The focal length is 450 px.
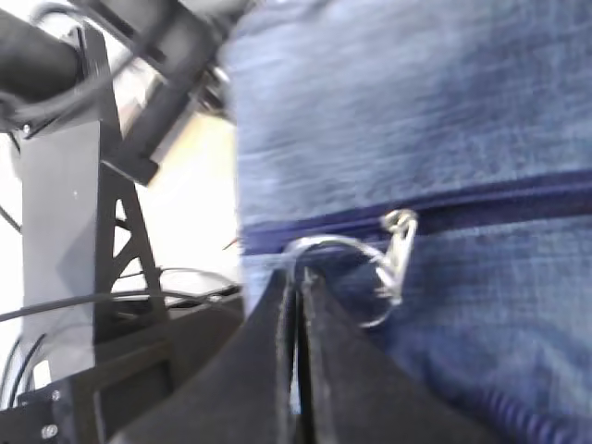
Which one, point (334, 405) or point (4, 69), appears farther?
point (4, 69)

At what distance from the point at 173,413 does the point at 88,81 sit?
41.1 cm

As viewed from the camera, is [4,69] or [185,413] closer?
[185,413]

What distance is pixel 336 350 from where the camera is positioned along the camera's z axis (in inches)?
3.15

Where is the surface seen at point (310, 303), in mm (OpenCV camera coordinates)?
(3, 21, 97)

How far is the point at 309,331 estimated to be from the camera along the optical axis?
88mm

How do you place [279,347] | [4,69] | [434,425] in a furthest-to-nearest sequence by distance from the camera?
[4,69] > [279,347] > [434,425]

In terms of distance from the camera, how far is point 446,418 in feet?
0.198

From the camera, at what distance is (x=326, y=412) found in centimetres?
6.2

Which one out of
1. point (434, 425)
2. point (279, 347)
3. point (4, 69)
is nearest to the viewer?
point (434, 425)

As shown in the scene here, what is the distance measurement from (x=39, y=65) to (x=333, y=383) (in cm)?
40.0

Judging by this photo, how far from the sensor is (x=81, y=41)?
41.6 cm

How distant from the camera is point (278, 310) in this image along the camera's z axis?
9.4 cm

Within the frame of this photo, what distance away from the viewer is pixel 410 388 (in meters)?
0.069

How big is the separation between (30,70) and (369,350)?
0.393 meters

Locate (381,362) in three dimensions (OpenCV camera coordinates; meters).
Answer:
(0.014, 0.026, 0.077)

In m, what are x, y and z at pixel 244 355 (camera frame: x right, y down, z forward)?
(-0.009, 0.026, 0.078)

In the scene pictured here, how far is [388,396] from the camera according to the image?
0.066m

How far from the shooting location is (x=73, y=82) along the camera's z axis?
0.402 m

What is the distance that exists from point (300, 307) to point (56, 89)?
0.376m

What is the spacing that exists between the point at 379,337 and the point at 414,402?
48 millimetres
